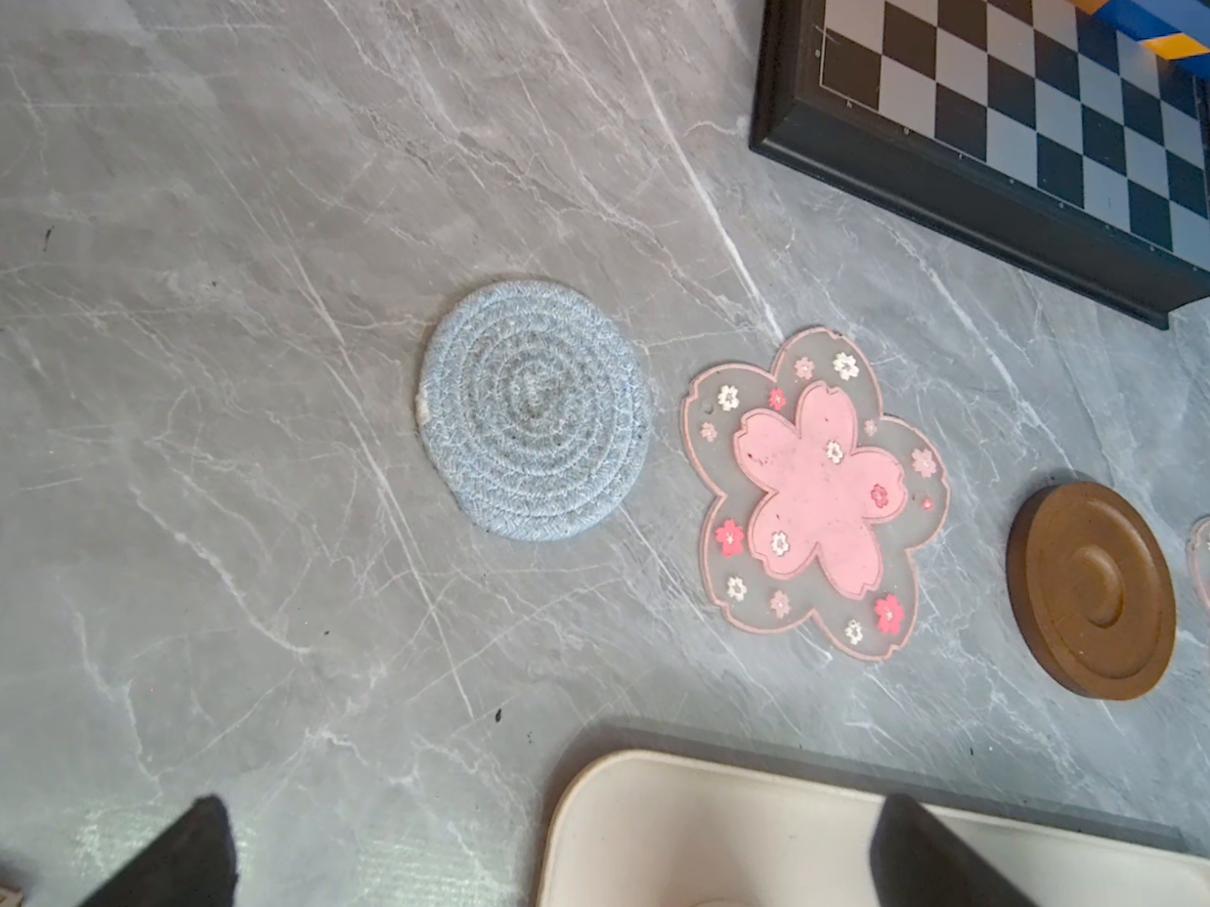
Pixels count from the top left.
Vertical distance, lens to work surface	26.8 centimeters
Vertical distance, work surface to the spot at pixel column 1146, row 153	3.8 centimeters
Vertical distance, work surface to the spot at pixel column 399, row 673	0.0 centimeters
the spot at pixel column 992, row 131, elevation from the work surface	3.7 centimeters
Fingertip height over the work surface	16.9 centimeters
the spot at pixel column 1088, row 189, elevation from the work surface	3.7 centimeters
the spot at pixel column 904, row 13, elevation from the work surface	3.7 centimeters
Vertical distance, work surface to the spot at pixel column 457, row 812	0.0 centimeters
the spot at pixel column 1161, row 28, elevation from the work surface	4.8 centimeters
